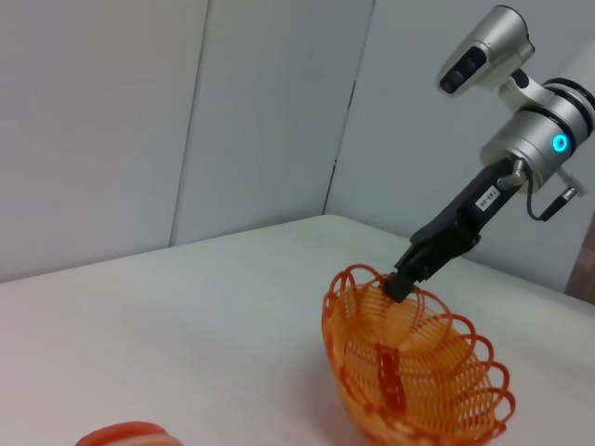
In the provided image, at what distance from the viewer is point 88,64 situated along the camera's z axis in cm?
46.9

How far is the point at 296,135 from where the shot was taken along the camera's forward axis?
79.7 cm

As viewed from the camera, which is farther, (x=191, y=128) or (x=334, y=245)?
(x=334, y=245)

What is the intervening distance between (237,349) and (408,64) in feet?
1.929

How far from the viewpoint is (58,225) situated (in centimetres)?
49.5

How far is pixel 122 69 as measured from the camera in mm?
499

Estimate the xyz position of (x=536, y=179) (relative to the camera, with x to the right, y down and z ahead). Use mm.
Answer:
(183, -34, 427)

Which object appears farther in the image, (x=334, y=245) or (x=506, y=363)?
(x=334, y=245)

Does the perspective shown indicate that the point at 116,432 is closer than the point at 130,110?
Yes

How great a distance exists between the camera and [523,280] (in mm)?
825

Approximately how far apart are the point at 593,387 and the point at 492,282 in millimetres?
259

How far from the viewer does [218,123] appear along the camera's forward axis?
638 millimetres

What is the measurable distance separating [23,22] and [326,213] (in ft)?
2.046

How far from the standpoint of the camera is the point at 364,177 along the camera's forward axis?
927mm

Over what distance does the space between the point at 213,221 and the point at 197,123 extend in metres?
0.134

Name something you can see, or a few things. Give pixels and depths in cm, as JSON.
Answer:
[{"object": "basket", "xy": [409, 373], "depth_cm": 42.5}]

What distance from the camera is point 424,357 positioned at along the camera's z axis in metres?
0.434

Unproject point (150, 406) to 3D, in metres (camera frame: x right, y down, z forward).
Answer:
(-0.087, 0.113, 0.354)
